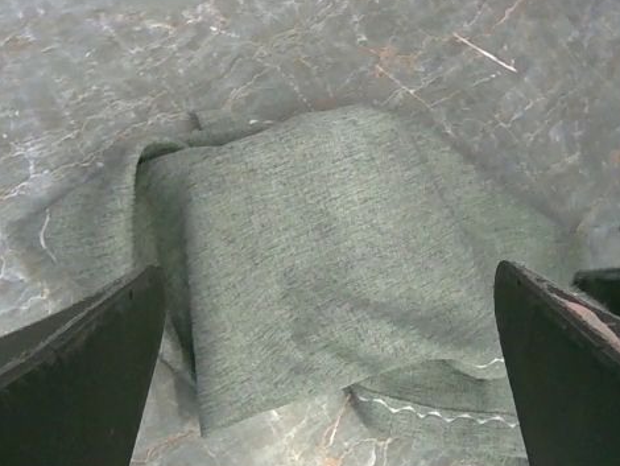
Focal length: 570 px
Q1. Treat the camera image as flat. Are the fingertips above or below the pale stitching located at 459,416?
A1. above

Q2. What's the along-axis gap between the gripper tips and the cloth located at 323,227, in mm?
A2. 135 millimetres

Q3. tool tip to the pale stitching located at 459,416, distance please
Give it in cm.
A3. 28.3 centimetres

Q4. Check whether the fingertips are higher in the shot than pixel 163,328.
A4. yes

